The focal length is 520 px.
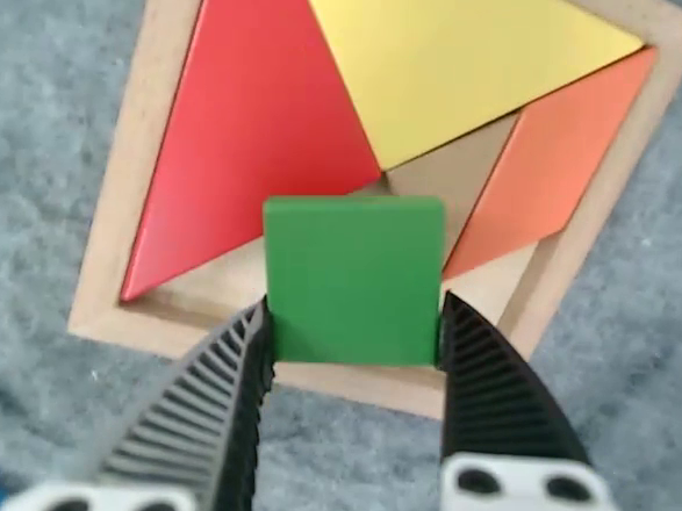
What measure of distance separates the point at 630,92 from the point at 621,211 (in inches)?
1.44

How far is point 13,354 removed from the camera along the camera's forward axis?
0.461 feet

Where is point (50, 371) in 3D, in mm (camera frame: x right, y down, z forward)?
(-79, 31, 143)

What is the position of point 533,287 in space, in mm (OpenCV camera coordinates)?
(55, 9, 150)

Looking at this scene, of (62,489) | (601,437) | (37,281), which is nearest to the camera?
(62,489)

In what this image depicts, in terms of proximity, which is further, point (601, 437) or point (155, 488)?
point (601, 437)

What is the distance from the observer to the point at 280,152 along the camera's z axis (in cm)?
12.7

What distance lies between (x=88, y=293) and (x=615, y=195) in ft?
0.460

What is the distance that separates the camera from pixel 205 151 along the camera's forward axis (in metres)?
0.124

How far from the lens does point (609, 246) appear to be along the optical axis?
0.522ft

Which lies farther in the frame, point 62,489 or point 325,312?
point 325,312

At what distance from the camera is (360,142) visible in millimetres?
129

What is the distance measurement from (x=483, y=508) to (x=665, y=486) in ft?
0.553

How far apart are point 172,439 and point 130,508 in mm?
15

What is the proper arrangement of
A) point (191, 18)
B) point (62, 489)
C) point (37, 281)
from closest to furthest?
1. point (62, 489)
2. point (191, 18)
3. point (37, 281)

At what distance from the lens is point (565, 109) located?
13.5 centimetres

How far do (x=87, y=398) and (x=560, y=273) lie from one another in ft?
0.451

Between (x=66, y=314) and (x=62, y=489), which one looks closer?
(x=62, y=489)

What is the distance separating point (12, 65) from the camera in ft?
0.391

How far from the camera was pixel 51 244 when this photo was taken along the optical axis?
5.23 inches

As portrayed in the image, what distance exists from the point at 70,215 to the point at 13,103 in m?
0.028

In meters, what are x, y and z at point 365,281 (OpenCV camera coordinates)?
(0.005, 0.006, 0.117)

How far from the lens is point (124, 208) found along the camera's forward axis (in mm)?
124
